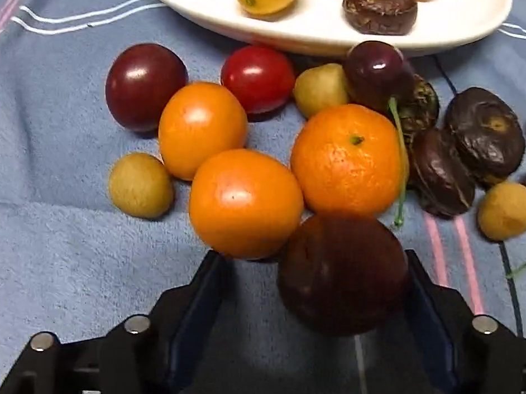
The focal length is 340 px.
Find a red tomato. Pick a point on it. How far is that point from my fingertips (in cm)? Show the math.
Where the fingertips would meet: at (309, 261), depth: about 13.1 cm
Red tomato: at (256, 73), depth: about 13.7 cm
Forward = object depth - fingertip depth = 13.7 - 13.1 = 0.6 cm
Right of the fingertips: about -2.2 cm
Down from the fingertips: about -7.5 cm
Total distance = sqrt(forward^2 + right^2 + down^2) = sqrt(0.6^2 + (-2.2)^2 + (-7.5)^2) = 7.8 cm
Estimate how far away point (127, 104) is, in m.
0.126
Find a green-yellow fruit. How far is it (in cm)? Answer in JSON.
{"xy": [141, 190], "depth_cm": 11.4}
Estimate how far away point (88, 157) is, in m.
0.139
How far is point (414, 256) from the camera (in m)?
0.110
